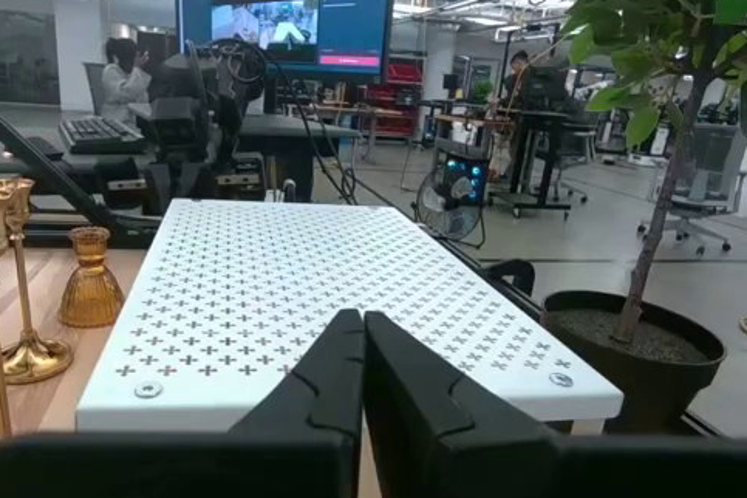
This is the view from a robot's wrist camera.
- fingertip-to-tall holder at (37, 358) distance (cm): 41
